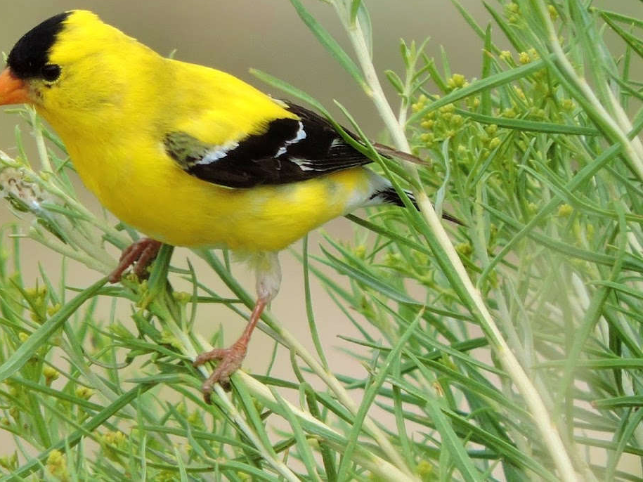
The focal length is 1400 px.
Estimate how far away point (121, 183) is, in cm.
30.7
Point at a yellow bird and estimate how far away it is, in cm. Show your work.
Position in the image: (187, 151)
Endpoints: (11, 50), (318, 225)
Span in pixels = √((318 - 11)² + (225 - 50)²) = 353 px
Real span ≈ 8.2 cm
Distance = focal length · real span / span in pixels = 1400 · 8.2 / 353 = 32.5 cm
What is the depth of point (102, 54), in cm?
33.1
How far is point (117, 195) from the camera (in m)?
0.30
